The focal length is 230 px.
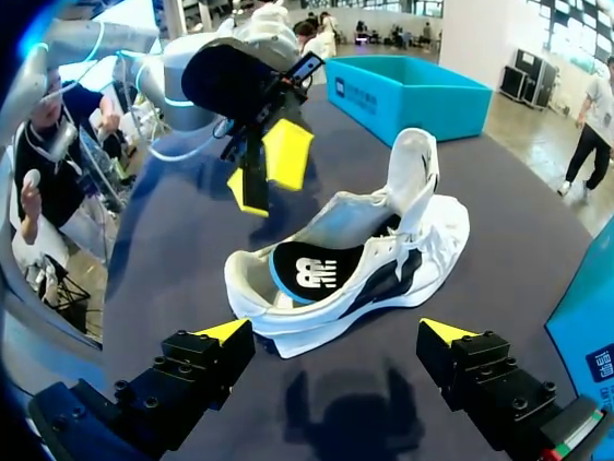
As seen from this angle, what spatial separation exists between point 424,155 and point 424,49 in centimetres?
711.1

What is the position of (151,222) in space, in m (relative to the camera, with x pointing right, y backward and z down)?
(-0.327, -0.401, -0.020)

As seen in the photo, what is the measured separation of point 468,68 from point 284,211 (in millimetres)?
5698

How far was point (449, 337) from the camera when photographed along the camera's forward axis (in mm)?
74

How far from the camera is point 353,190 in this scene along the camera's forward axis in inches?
14.13

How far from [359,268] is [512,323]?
0.754 feet

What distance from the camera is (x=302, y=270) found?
7.49 inches

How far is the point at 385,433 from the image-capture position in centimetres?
14.8

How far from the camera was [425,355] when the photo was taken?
0.292ft

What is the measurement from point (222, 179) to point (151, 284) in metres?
0.244

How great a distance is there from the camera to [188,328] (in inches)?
9.92

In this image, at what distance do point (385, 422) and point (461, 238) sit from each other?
0.217m

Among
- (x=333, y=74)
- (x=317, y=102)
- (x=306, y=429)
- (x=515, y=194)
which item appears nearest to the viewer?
(x=306, y=429)

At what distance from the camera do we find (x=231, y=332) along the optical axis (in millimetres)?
85

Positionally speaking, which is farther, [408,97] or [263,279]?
[408,97]

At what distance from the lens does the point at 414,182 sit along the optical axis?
0.564 feet

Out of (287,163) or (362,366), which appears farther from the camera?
(362,366)

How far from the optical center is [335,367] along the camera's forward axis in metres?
0.203

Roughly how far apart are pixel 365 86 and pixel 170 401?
538 mm

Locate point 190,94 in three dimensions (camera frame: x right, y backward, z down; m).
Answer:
(-0.107, -0.159, -0.119)

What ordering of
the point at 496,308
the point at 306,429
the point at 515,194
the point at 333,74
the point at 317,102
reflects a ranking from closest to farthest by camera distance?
the point at 306,429, the point at 496,308, the point at 515,194, the point at 333,74, the point at 317,102

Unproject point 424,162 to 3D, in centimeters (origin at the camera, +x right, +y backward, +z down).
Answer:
(8.7, -15.1, -5.3)

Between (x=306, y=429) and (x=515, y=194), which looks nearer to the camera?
(x=306, y=429)
